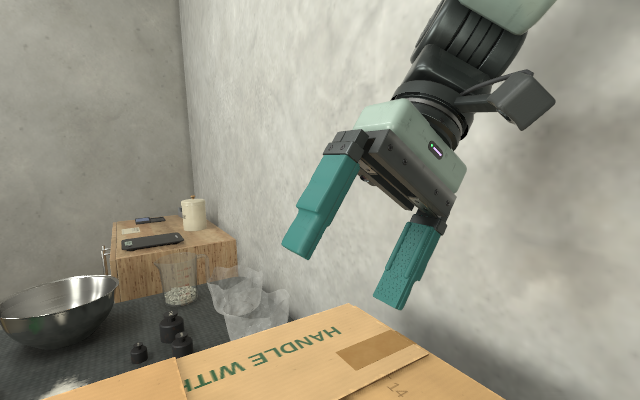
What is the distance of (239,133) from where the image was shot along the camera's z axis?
3.939ft

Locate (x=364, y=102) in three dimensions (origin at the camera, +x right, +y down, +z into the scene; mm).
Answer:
(81, -177, 589)

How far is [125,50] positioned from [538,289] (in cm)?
215.5

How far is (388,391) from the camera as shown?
1.075 feet

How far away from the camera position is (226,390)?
0.330m

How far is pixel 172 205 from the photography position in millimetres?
2005

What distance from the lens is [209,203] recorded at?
1732mm

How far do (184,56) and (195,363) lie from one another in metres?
1.970

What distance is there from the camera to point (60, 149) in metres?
1.691

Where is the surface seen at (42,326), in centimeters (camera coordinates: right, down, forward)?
(-63.8, 29.1, 74.4)

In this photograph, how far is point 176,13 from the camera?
1902 mm

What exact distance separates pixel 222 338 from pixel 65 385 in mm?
327

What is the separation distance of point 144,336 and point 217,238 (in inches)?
22.17

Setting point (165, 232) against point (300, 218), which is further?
point (165, 232)

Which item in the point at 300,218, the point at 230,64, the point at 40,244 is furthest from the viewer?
the point at 40,244

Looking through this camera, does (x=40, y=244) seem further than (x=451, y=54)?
Yes

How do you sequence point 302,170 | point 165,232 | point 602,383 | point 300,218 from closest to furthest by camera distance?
1. point 300,218
2. point 602,383
3. point 302,170
4. point 165,232

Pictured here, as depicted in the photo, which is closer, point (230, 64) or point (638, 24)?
point (638, 24)

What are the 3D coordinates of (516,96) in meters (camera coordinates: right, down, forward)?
(0.111, -0.059, 0.183)

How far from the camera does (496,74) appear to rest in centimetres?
26.7

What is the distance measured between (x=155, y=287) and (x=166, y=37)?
4.818ft

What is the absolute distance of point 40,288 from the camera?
0.911 m

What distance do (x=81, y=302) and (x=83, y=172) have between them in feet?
3.539
